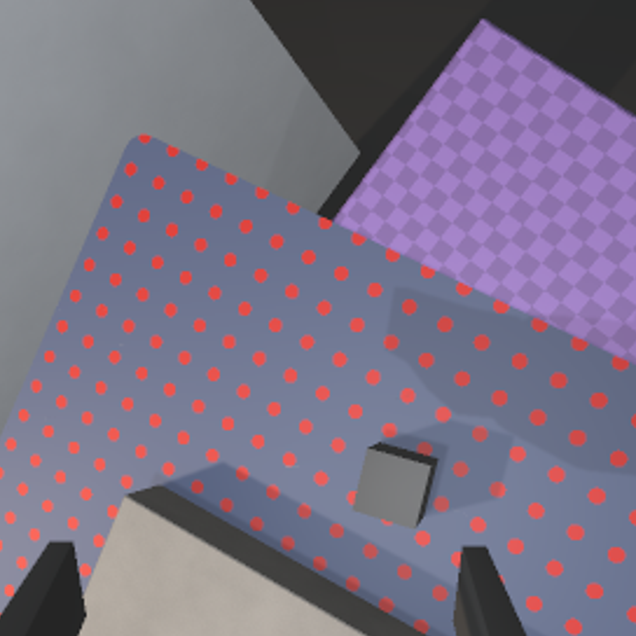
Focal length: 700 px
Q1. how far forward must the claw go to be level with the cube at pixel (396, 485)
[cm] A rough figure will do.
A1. 17 cm

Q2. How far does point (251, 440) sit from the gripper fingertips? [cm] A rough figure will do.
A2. 25 cm

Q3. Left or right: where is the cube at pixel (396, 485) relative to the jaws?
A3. right

